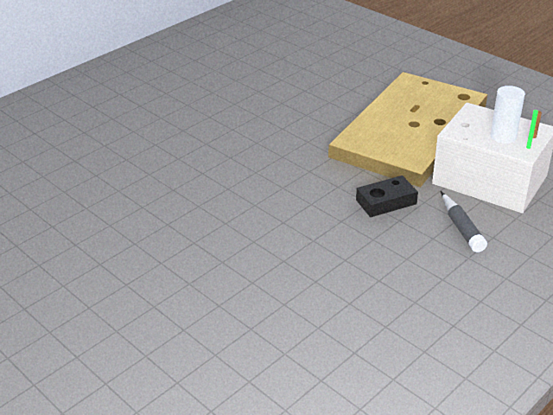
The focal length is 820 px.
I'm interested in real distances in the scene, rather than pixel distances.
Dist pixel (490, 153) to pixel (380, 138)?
16 cm.

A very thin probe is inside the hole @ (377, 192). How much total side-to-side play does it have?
2 cm.

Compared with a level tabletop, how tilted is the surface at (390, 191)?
1°.

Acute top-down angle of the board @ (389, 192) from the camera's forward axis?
68°.

